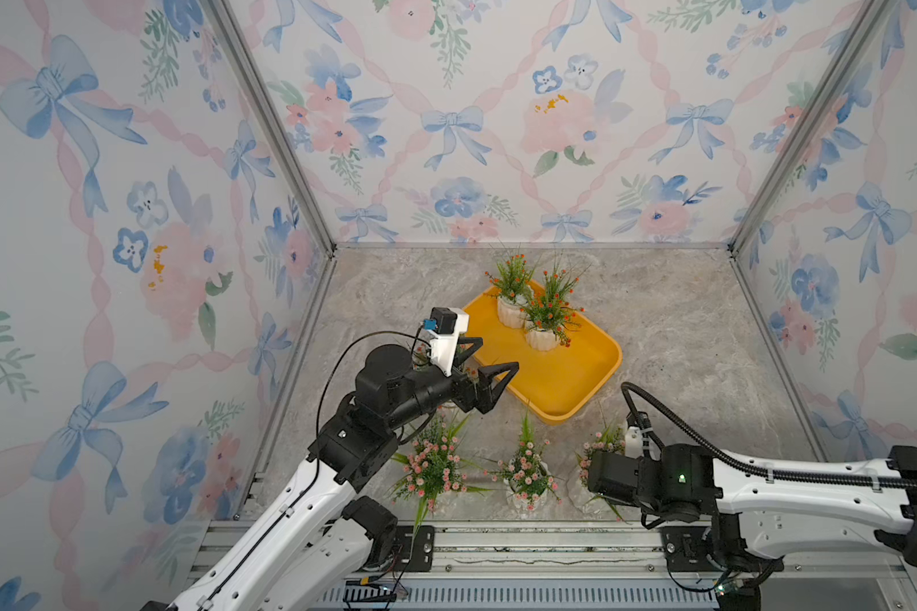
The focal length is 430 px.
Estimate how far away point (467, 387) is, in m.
0.60
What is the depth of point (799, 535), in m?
0.56
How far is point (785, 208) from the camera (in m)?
1.07
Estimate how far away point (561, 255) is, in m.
1.22
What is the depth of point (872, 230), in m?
0.81
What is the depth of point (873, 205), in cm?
80.4
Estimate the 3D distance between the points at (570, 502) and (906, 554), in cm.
47.5
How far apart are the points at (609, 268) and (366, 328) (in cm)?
66.1
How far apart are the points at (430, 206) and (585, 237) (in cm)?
45.3
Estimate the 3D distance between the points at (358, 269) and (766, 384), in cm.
105.3
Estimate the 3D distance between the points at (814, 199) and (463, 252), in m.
0.86
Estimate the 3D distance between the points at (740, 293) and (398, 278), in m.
0.91
